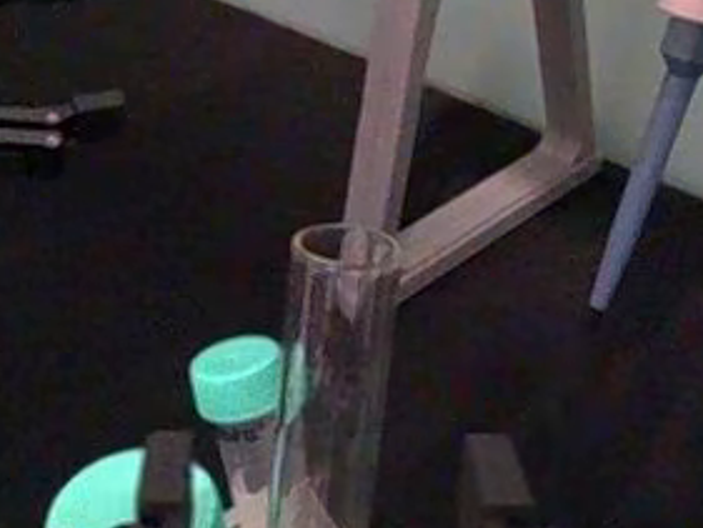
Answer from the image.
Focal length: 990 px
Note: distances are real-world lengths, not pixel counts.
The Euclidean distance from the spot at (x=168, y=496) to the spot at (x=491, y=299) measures 30 centimetres.
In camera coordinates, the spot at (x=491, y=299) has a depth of 43 centimetres.
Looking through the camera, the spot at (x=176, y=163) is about 53 centimetres away.
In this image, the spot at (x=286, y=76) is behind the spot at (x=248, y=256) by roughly 14 centimetres.
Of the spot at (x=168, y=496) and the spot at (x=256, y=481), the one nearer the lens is the spot at (x=168, y=496).
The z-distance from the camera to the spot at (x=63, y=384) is 40 centimetres.
